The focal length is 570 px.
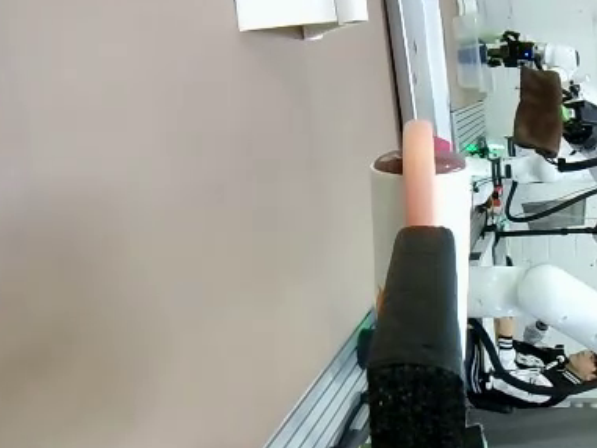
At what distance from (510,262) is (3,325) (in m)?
2.99

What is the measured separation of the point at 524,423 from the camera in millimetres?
3827

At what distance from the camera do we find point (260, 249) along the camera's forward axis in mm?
478

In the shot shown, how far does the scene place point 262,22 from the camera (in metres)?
0.46

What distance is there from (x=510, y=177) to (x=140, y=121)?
2.11 meters

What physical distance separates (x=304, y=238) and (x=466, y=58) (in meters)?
1.98

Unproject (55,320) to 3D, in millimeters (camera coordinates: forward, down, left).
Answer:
(279, 47, 129)

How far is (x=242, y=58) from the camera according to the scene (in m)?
0.46

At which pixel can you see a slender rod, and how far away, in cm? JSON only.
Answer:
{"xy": [420, 346], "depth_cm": 11.4}

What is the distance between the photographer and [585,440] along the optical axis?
3.48m

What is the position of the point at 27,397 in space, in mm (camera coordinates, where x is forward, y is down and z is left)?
(256, 82, 139)

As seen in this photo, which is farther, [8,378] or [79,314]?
[79,314]

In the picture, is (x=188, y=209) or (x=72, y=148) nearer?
(x=72, y=148)

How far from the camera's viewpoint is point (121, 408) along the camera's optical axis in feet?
1.03

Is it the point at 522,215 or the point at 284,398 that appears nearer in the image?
the point at 284,398

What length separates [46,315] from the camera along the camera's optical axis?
274mm

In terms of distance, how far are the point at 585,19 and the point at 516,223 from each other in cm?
163.8

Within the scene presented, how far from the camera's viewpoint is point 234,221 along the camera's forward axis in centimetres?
44.3
